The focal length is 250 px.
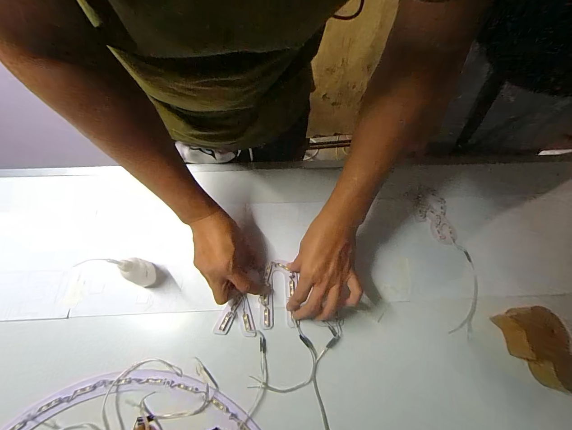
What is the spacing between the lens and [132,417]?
1.157 ft

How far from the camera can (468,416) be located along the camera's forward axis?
37.0 cm

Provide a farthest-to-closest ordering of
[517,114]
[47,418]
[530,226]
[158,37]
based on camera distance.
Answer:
[530,226] > [517,114] > [47,418] > [158,37]

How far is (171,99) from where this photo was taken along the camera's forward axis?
1.086 feet

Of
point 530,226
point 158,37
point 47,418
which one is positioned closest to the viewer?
point 158,37

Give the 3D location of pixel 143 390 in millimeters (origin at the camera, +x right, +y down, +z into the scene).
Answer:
(-209, 257, 370)

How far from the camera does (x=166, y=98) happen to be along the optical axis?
1.078 feet

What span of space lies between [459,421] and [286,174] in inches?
19.44

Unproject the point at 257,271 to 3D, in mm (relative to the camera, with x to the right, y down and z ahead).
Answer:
(-50, 99, 441)

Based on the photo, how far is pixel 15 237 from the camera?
79.9 cm

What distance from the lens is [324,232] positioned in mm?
362

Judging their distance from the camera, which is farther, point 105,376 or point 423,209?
point 423,209

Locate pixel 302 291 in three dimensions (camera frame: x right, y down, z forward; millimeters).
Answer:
(23, 111, 370)

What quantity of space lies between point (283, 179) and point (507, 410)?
0.517 m

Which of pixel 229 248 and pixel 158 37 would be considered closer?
pixel 158 37

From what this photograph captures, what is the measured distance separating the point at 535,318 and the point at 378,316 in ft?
0.759

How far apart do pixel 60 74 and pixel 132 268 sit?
253mm

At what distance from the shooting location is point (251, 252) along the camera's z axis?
45.3cm

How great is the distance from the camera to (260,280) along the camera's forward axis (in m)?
0.434

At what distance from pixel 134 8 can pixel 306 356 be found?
454mm

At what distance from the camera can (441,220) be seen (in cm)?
48.2

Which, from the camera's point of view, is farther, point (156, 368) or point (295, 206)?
point (295, 206)

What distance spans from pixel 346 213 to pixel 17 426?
1.759 feet
